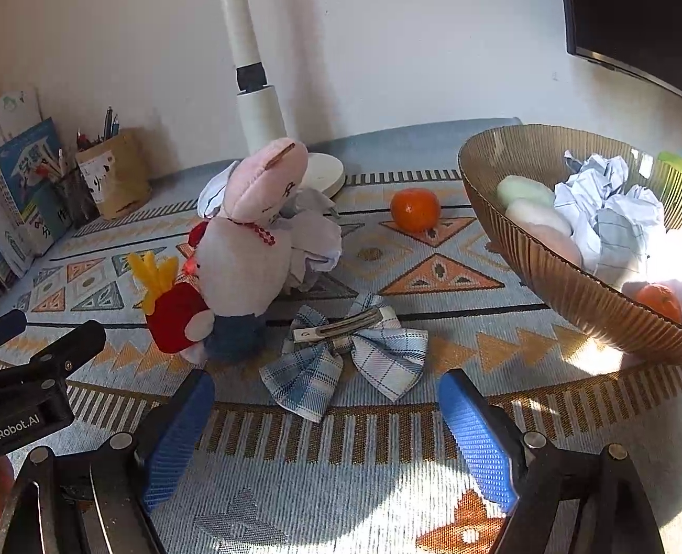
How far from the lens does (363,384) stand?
16.1 cm

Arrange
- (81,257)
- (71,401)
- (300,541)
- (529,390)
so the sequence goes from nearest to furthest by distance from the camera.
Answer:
1. (300,541)
2. (529,390)
3. (71,401)
4. (81,257)

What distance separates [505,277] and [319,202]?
0.458 ft

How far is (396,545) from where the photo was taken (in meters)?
0.096

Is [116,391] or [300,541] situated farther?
[116,391]

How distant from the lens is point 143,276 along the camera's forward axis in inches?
5.77

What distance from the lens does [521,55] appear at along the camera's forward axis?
0.985ft

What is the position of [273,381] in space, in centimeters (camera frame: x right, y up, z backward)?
(-3.3, -5.3, -15.3)

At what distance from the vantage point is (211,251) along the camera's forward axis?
144 millimetres

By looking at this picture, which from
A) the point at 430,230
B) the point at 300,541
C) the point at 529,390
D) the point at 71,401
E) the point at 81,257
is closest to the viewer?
the point at 300,541

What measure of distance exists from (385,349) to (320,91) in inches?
13.57

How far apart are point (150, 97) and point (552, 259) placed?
20.21 inches

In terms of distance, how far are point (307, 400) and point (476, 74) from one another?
418mm

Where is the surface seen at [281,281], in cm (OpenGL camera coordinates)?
(-3.3, -0.3, -17.6)

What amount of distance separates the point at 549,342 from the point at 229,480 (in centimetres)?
18.9

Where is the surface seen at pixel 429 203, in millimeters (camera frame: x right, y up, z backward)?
(70, 57, -242)

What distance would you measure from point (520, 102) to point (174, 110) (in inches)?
19.13

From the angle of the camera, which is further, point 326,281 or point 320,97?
point 320,97

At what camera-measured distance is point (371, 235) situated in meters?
0.261

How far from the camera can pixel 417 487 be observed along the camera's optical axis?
4.54 inches

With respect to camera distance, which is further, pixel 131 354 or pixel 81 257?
pixel 81 257

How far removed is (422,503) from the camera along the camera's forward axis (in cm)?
10.9

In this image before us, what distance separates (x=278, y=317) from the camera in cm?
20.5
